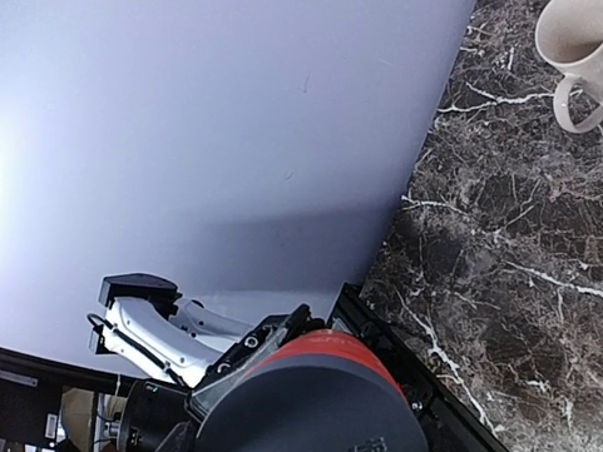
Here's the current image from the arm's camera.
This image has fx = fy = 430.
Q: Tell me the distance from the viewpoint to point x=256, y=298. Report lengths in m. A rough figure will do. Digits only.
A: 0.74
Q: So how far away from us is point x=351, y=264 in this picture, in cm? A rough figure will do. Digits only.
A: 78
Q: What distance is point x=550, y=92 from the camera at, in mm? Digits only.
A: 469
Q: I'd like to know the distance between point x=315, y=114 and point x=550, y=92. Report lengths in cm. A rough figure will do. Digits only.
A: 36
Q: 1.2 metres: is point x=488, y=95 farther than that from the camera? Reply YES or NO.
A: NO.
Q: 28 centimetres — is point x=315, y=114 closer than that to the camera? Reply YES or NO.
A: NO.
